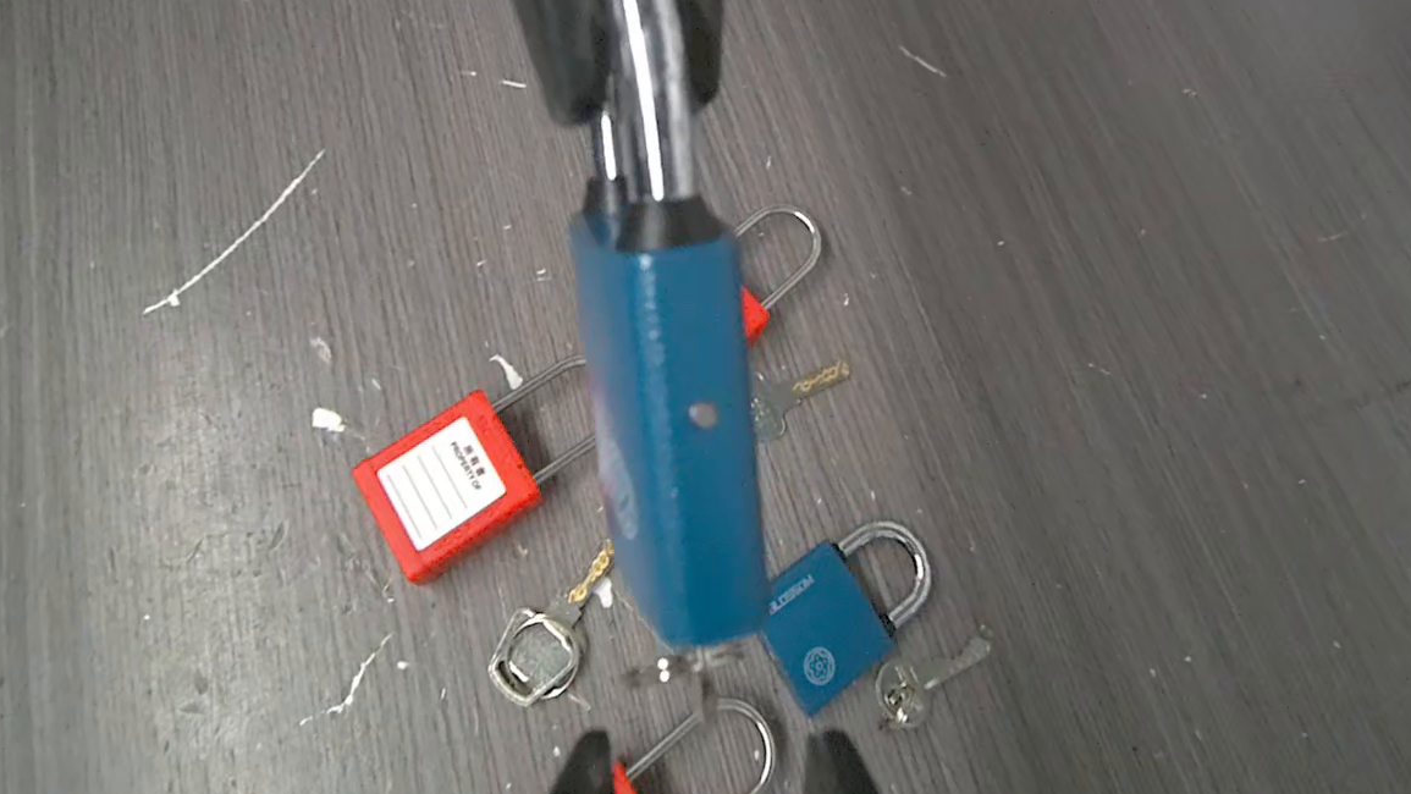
### Hit the red padlock at pixel (448, 484) sideways toward the nearest side edge of the frame. Which way is that, right or left? Return JSON.
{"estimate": "left"}

### To move the view from the thin key at pixel (799, 392) over to the red padlock at pixel (448, 484), should the camera pan right or left? Return JSON.
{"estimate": "left"}

